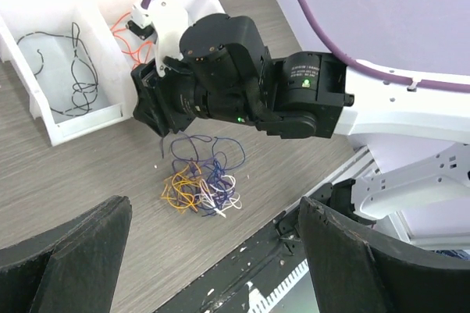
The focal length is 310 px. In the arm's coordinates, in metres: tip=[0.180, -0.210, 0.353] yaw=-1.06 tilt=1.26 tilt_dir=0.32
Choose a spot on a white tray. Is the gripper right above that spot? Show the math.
White tray: pixel (21, 5)
Going straight down, the gripper lands at: (93, 247)
Gap right in the image: about -0.137 m
Gap up in the image: about 0.284 m
Image right, in the arm's axes = (cos(yaw), sin(yaw)) = (cos(-1.06), sin(-1.06)) = (0.489, -0.872)
Image up, in the arm's axes = (-sin(yaw), cos(yaw)) = (0.872, 0.489)
Move = gap right * image right + gap up * image up = -0.137 * (0.489, -0.872) + 0.284 * (0.872, 0.489) = (0.181, 0.258) m
Target = tip + move = (0.180, -0.210) + (0.181, 0.258) = (0.361, 0.048) m
Distance to move = sqrt(0.181^2 + 0.258^2) = 0.315 m
Lined up (within 0.02 m)? 0.315 >= 0.02, so no
